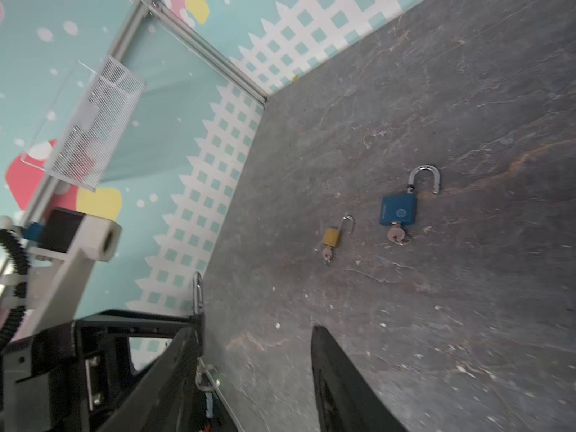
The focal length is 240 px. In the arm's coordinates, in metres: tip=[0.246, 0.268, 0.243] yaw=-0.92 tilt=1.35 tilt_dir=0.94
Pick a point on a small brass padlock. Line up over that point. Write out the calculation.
Small brass padlock: pixel (333, 236)
Where the gripper would land: (469, 394)
Error right in the picture ≈ -0.074 m
Error up in the picture ≈ 0.187 m
Picture right, in the arm's axes = (cos(yaw), sin(yaw)) = (cos(-0.92), sin(-0.92)) = (0.606, -0.796)
Picture up, in the arm's axes = (-sin(yaw), cos(yaw)) = (0.796, 0.606)
Move = error right · picture right + error up · picture up = -0.074 · (0.606, -0.796) + 0.187 · (0.796, 0.606) = (0.104, 0.172) m
Goal = tip + move = (0.246, 0.268) + (0.104, 0.172) = (0.350, 0.440) m
Distance to move = √(0.104² + 0.172²) = 0.201 m
Lined up already (within 0.02 m)? 0.201 ≥ 0.02, so no
